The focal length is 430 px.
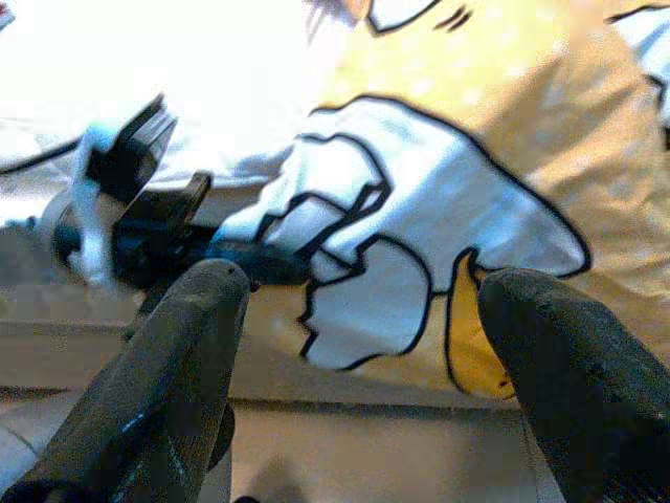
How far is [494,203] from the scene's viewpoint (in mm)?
265

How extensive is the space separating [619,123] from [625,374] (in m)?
0.262

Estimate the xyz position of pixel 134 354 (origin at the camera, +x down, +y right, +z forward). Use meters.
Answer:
(0.016, -0.030, 0.065)

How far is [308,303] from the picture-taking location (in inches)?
10.25

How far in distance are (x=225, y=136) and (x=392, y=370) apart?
23.7cm

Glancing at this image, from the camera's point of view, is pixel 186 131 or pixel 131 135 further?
pixel 186 131

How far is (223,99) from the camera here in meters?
0.373

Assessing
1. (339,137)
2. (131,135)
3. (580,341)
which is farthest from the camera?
(339,137)

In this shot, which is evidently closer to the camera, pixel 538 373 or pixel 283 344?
pixel 538 373

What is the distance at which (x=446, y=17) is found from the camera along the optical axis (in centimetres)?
27.7

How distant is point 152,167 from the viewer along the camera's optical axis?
0.793 ft

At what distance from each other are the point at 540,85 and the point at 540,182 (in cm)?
5.8

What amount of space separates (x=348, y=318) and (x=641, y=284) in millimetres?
217

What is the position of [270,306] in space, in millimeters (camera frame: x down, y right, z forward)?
(36, -38, 263)

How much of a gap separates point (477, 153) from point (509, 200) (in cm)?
4.4

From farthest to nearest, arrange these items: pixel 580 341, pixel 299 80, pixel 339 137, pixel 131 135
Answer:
1. pixel 299 80
2. pixel 339 137
3. pixel 131 135
4. pixel 580 341

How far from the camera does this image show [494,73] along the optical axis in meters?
0.243

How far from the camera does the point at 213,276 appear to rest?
0.088 metres

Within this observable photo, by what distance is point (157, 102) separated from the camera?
0.231m

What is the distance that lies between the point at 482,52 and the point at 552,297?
0.723 ft

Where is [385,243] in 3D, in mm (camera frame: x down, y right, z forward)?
(-3, 31, 245)

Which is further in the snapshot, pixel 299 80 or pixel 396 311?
pixel 299 80

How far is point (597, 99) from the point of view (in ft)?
0.849
